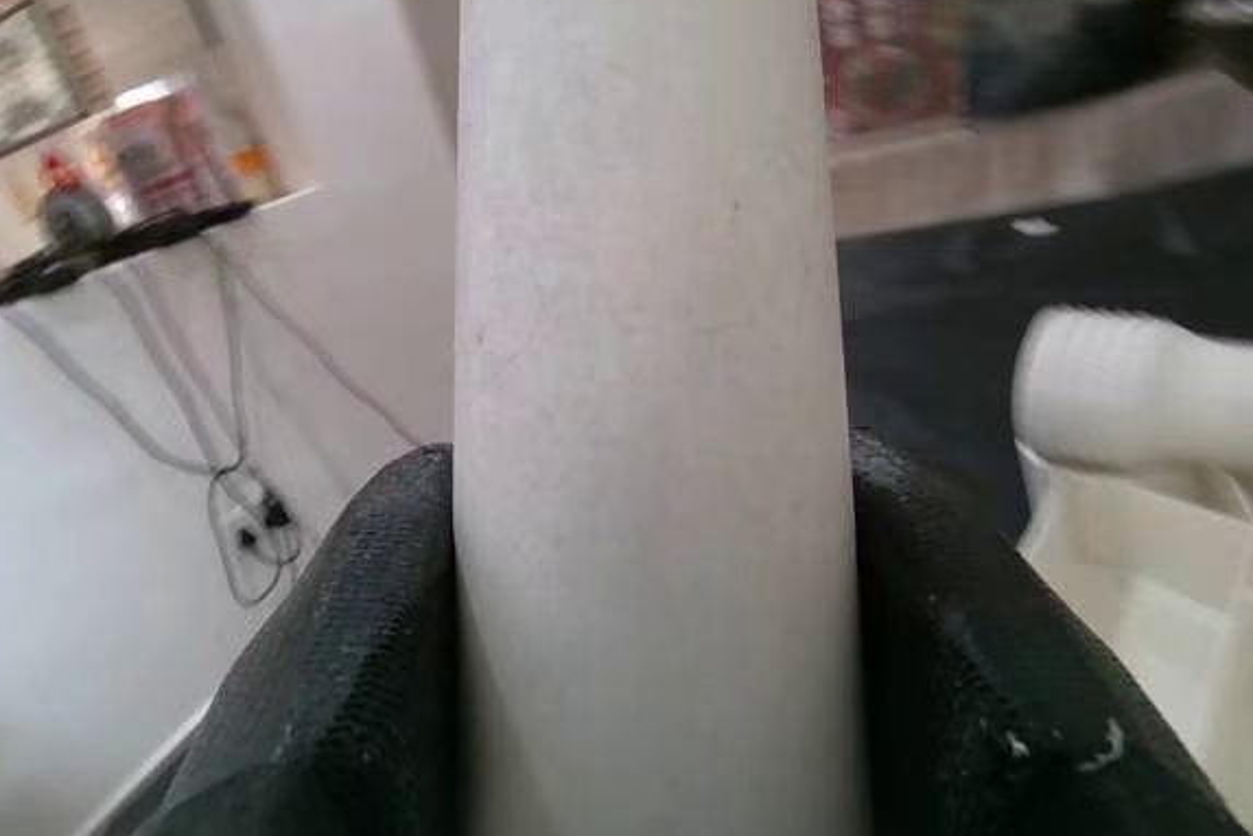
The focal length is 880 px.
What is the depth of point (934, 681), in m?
0.063
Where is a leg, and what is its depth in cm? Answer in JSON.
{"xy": [650, 392], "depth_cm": 6.7}
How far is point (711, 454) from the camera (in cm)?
6.7
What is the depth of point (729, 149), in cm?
7.0
